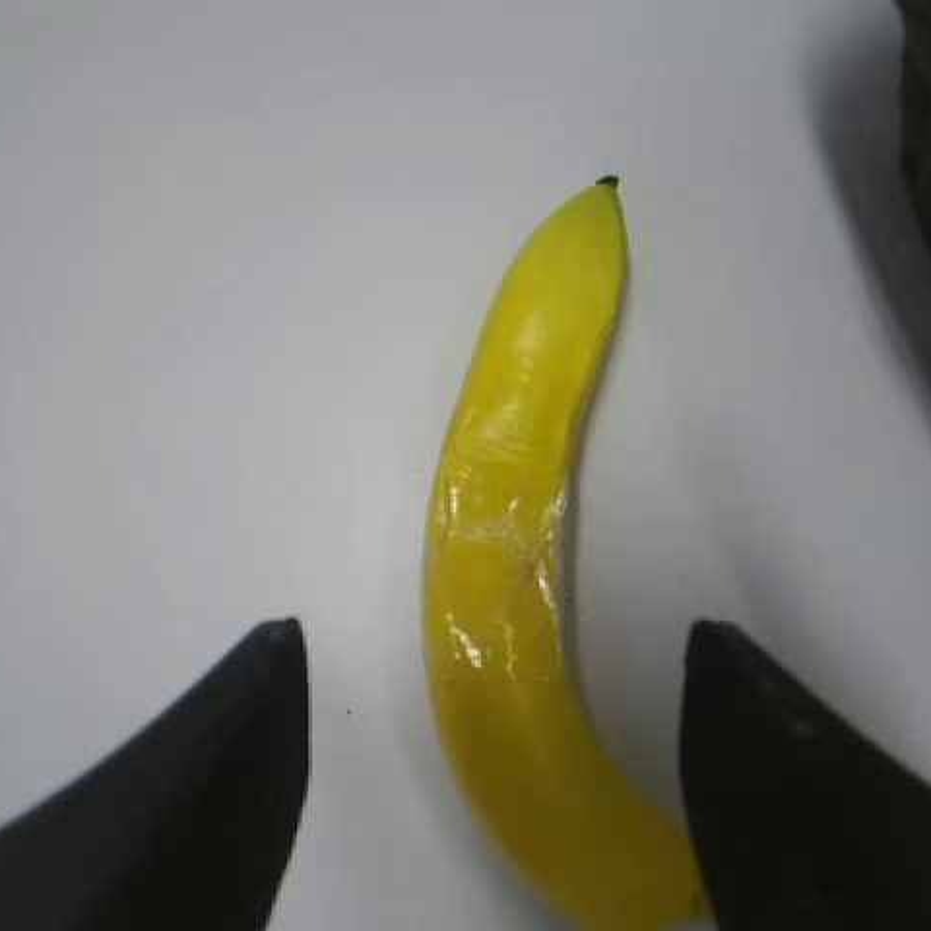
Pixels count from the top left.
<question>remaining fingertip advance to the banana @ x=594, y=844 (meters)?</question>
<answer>About 0.069 meters.</answer>
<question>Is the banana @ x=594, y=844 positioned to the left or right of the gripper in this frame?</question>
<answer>My answer: right.</answer>
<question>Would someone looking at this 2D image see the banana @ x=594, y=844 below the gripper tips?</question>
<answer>Yes.</answer>
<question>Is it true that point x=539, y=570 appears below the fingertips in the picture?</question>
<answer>No.</answer>
